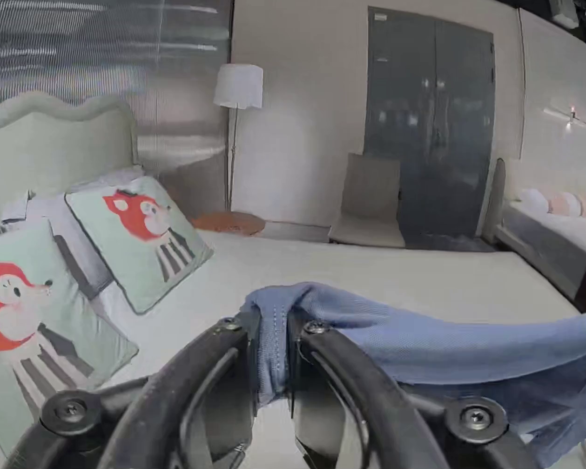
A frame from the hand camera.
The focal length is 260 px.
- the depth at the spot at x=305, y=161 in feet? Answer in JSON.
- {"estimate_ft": 8.3}
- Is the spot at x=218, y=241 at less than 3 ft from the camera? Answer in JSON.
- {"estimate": false}
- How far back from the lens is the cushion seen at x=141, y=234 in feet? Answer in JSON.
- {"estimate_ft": 2.3}
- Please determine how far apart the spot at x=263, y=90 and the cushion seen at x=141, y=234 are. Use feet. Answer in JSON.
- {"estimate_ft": 7.0}
